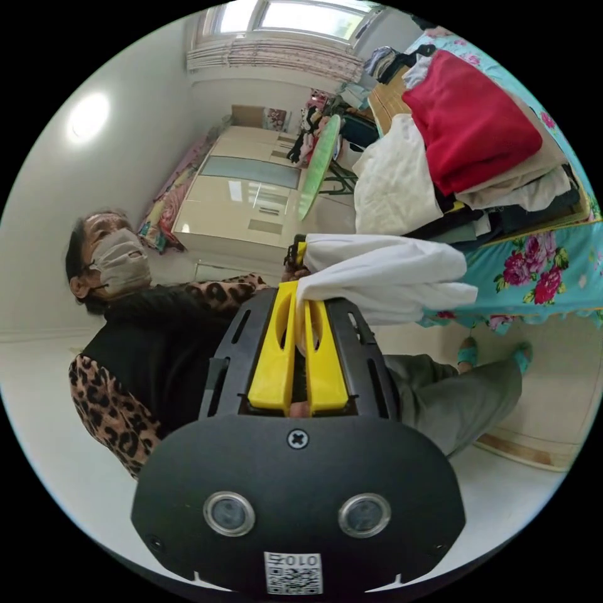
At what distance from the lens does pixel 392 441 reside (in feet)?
0.137

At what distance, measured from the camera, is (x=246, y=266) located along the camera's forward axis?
280.0cm

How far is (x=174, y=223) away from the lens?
1.934 metres

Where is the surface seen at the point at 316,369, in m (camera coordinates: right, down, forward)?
(0.007, 0.026, 0.072)

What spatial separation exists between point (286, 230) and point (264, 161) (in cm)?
140.5

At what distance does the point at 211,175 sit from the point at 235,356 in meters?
3.188

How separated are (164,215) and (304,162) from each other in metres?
2.281

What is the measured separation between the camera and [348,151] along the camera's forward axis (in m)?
2.028

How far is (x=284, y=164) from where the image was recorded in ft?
7.772

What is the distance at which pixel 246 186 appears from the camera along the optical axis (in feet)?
7.222

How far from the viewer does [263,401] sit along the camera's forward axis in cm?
6.0

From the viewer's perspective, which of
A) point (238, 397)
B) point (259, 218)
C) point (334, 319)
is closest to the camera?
point (238, 397)

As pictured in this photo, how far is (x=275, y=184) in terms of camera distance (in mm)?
2308

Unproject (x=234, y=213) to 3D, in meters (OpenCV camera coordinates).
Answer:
(-0.905, -1.283, 2.137)

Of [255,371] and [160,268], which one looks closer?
[255,371]

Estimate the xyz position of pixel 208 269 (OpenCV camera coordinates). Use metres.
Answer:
(-1.544, -0.625, 2.687)

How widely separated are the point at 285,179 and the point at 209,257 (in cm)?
178.8

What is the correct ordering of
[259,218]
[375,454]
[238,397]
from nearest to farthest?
1. [375,454]
2. [238,397]
3. [259,218]

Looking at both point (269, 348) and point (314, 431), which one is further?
point (269, 348)

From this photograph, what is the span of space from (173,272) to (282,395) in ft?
10.617

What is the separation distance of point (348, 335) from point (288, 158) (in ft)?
11.080

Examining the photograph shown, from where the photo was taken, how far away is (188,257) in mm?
2532

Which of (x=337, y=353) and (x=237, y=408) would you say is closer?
(x=237, y=408)
